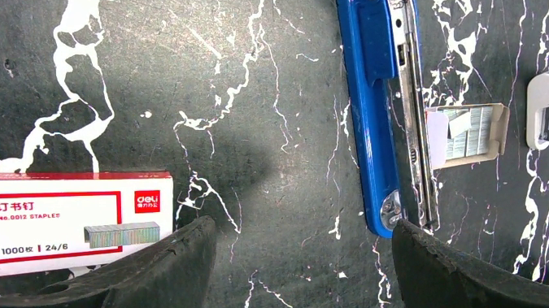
Input: how far ahead along the gripper direction is the stapler at (378, 14)
Output: 3.6 inches
Input: Euclidean distance, fingertips → the box at (57, 221)?
Output: 3.8 inches
Input: How far left or right should I steer the arm to line up with the stapler at (378, 14)?
Output: right by 1.4 inches
